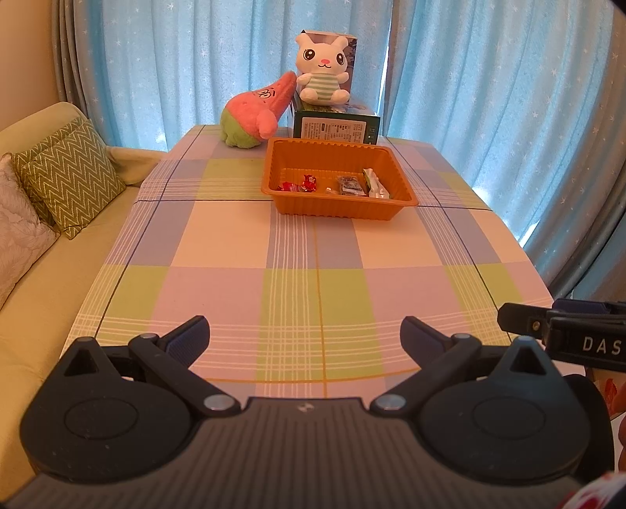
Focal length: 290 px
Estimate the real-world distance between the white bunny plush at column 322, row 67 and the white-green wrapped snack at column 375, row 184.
about 29.6 cm
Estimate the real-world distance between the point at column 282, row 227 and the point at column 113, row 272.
about 29.2 cm
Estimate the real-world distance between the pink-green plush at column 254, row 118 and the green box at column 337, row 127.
about 19.9 cm
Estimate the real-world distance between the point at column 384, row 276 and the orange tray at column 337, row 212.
about 14.9 cm
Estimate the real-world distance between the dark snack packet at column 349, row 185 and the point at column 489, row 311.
about 33.9 cm
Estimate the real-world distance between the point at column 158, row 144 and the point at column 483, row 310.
about 138.3 cm
